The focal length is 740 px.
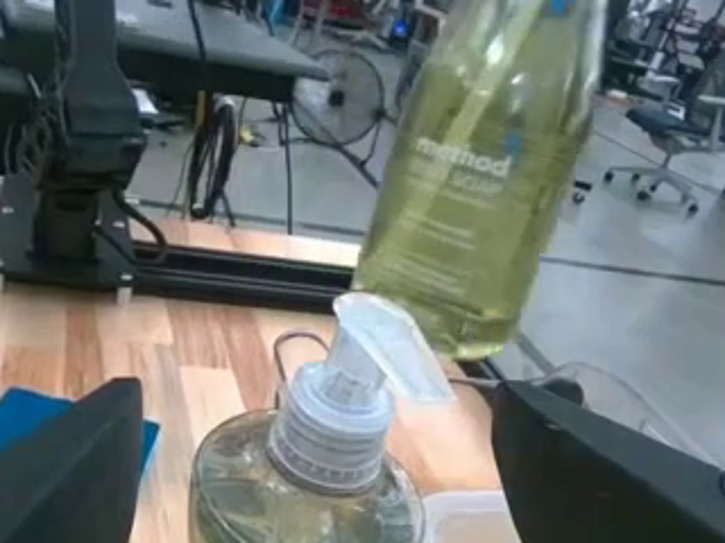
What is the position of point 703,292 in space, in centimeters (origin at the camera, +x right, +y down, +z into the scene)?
(180.2, 11.9, 425.8)

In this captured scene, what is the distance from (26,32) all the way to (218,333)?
0.586 m

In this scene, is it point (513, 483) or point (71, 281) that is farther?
point (71, 281)

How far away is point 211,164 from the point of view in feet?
4.967

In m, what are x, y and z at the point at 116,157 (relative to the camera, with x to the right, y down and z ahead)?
(-0.206, -0.096, 0.593)

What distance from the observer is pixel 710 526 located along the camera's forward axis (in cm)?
6.9

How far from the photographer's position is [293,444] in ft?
0.593

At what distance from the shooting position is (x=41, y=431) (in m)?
0.081

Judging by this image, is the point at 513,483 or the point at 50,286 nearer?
the point at 513,483

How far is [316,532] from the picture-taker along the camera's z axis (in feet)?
0.590

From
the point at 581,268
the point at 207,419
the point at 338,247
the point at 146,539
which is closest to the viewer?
the point at 146,539

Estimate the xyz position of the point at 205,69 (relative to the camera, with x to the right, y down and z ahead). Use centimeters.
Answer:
(-22.8, -29.2, 104.4)

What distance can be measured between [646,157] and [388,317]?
6.854 m

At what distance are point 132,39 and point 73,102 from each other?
0.469 meters

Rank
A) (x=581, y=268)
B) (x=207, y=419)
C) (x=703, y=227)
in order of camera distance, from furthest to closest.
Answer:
(x=703, y=227)
(x=581, y=268)
(x=207, y=419)

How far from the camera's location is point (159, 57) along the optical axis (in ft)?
3.305

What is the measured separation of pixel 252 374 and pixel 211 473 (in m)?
0.419

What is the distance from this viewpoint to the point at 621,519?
3.14 inches

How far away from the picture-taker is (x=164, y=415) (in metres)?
0.515

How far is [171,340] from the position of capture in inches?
23.82

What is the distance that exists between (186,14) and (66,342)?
796mm

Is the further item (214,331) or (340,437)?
(214,331)
